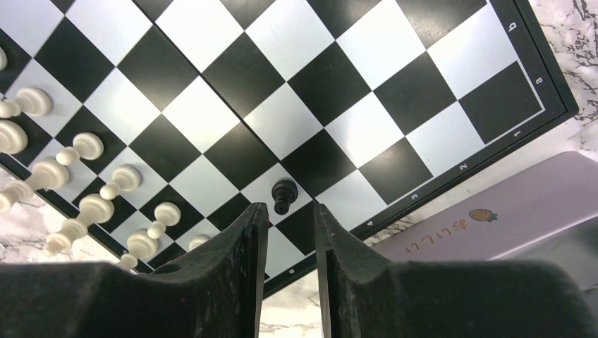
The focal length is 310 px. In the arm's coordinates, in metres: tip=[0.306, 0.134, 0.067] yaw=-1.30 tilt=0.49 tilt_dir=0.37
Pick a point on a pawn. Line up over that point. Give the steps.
Pawn: pixel (86, 149)
Going straight down, the gripper lands at: (295, 180)
Gap right in the image ≈ -0.119 m
Gap up in the image ≈ 0.022 m
Image right, in the arm's axes = (cos(yaw), sin(yaw)) = (cos(-1.30), sin(-1.30)) = (0.267, -0.964)
Image up, in the arm's axes = (-sin(yaw), cos(yaw)) = (0.964, 0.267)
Move = gap right × image right + gap up × image up = -0.119 × (0.267, -0.964) + 0.022 × (0.964, 0.267) = (-0.011, 0.121) m
Goal = tip + move = (0.306, 0.134) + (-0.011, 0.121) = (0.295, 0.255) m
Length of the move = √((-0.011)² + 0.121²) = 0.121 m
Lined up before the move (within 0.02 m)? 0.121 ≥ 0.02, so no
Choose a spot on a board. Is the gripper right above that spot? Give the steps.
Board: pixel (362, 98)
Going straight down, the gripper lands at: (295, 180)
Gap right in the image ≈ 0.036 m
Gap up in the image ≈ 0.048 m
Image right, in the arm's axes = (cos(yaw), sin(yaw)) = (cos(-1.30), sin(-1.30)) = (0.267, -0.964)
Image up, in the arm's axes = (-sin(yaw), cos(yaw)) = (0.964, 0.267)
Move = gap right × image right + gap up × image up = 0.036 × (0.267, -0.964) + 0.048 × (0.964, 0.267) = (0.056, -0.022) m
Goal = tip + move = (0.306, 0.134) + (0.056, -0.022) = (0.362, 0.112) m
Length of the move = √(0.056² + (-0.022)²) = 0.060 m
Lined up (within 0.02 m)? 0.060 ≥ 0.02, so no
